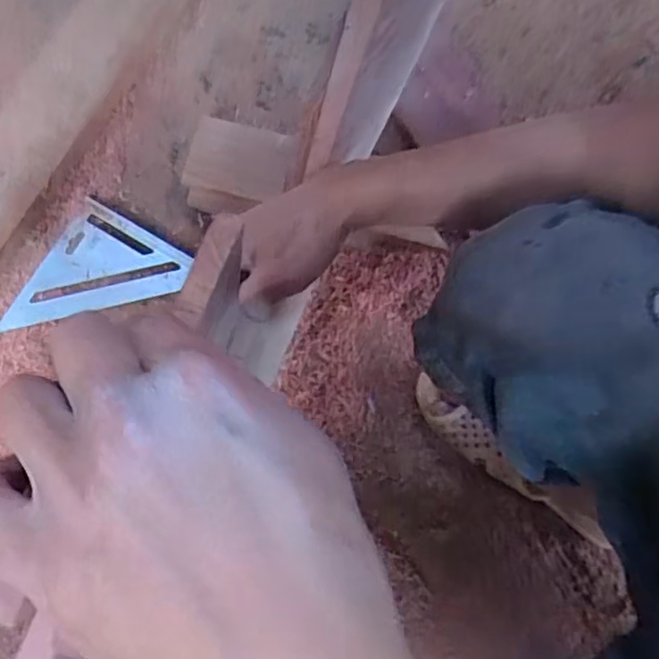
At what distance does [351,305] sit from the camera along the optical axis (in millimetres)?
699

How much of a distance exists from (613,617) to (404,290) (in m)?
0.371

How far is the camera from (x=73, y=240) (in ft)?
2.222

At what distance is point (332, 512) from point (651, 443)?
238mm

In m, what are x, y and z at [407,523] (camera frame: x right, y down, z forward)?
(0.069, 0.194, 0.675)

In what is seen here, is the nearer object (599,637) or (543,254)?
(543,254)

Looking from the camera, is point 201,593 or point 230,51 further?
point 230,51

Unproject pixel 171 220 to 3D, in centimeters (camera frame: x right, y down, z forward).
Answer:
(-18.9, -12.9, 71.0)

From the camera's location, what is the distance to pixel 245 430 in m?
0.163

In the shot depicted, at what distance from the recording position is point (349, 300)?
2.295 feet

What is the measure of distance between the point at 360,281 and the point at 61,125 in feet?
1.277

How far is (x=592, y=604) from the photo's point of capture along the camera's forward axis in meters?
0.688

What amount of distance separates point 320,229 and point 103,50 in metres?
0.480

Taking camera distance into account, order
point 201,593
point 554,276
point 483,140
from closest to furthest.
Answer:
point 201,593, point 554,276, point 483,140

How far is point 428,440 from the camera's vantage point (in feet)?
2.268

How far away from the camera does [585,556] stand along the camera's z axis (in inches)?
27.40

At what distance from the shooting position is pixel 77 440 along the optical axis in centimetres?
16.1

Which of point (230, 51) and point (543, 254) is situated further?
point (230, 51)

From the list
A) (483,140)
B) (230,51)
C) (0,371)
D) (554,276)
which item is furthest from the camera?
(230,51)

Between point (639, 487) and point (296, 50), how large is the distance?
628mm

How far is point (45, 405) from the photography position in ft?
0.569

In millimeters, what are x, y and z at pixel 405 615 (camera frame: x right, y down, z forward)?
(64, 276, 654)

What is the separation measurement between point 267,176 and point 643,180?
0.347 metres
